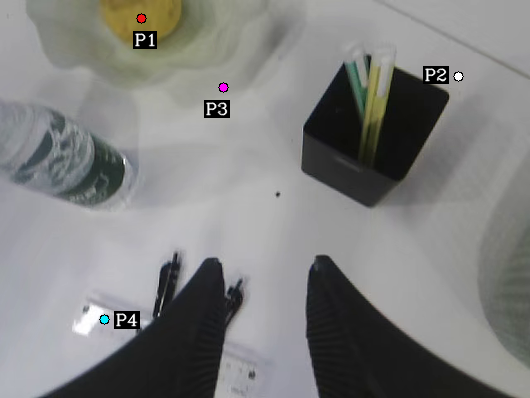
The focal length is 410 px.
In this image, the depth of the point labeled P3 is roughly 15.8 inches.
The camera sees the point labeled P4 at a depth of 13.9 inches.
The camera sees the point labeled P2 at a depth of 15.0 inches.
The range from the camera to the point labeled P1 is 14.7 inches.
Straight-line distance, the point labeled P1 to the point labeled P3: 3.7 inches.
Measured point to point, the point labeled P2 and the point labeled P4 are 15.2 inches apart.
